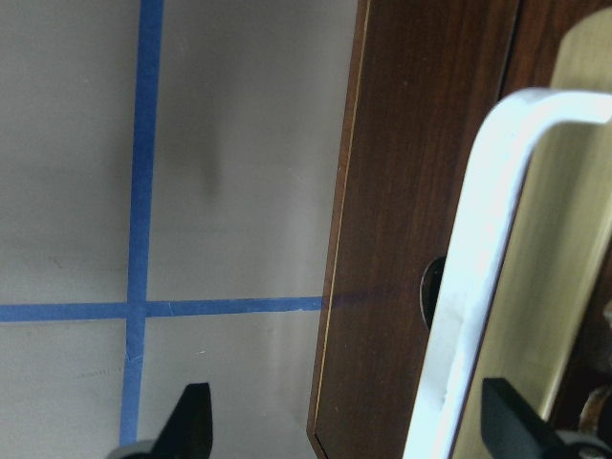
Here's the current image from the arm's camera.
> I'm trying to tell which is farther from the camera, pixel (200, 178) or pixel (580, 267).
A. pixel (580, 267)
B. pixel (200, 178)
B
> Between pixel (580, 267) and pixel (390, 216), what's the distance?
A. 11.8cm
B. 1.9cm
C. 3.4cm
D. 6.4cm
A
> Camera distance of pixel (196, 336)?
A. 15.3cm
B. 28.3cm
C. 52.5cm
B
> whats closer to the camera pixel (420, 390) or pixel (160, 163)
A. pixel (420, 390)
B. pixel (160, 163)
A
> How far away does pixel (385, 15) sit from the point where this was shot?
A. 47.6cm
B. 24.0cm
B
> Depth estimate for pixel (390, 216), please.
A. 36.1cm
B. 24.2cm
B
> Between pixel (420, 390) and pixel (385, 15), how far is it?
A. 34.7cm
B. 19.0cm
B
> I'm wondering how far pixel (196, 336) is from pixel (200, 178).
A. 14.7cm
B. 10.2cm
B
